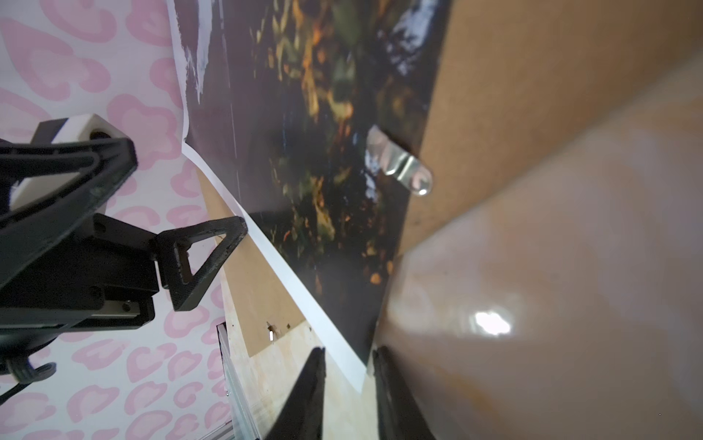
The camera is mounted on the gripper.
**Length of the straight line joining the spot at pixel 361,425 and the spot at pixel 262,359 (cm)? No need to be exact.**
17 cm

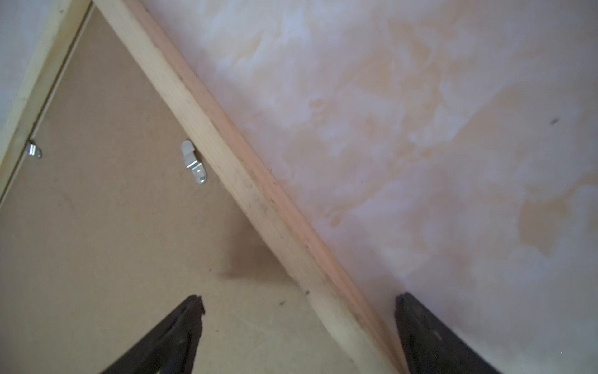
**Length of the straight line joining the spot at pixel 164,294 and the spot at pixel 54,18 (cm)? No need to be exact.**
18 cm

